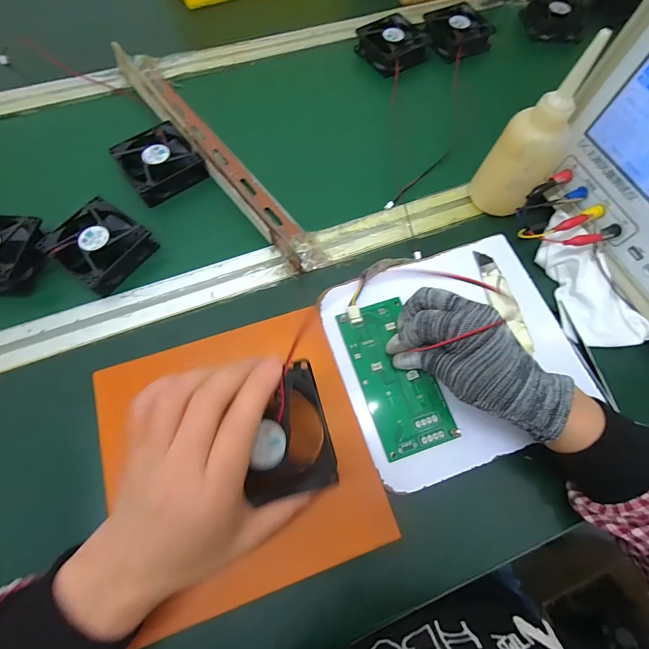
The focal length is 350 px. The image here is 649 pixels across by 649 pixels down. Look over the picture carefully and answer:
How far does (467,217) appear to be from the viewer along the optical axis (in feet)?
1.304

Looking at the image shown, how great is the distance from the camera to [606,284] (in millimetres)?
344

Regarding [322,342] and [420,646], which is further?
[322,342]

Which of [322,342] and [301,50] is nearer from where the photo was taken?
[322,342]

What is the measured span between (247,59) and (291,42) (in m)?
0.068

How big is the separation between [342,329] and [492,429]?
153 millimetres

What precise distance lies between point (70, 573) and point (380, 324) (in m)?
0.269

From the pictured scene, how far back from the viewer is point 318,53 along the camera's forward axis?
501 millimetres

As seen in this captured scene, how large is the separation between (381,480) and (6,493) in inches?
19.04

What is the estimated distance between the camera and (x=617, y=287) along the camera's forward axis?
34.5 centimetres

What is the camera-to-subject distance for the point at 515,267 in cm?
35.2

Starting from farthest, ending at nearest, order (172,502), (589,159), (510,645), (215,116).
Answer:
1. (215,116)
2. (589,159)
3. (510,645)
4. (172,502)

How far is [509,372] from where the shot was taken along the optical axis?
0.794 ft

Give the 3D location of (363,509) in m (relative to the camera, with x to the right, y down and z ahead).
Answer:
(0.030, 0.142, 0.267)

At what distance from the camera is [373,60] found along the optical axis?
0.494 meters

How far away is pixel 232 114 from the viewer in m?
0.497

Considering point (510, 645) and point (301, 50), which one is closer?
point (510, 645)

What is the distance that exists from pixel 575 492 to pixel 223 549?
265mm

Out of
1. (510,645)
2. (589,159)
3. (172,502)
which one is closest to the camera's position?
(172,502)

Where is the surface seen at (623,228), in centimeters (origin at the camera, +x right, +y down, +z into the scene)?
(28.6, -9.1, 33.2)

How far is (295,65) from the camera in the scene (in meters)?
0.503

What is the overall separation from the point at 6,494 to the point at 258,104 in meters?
0.619

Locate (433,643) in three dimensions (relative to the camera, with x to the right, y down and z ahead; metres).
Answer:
(0.067, 0.197, 0.215)
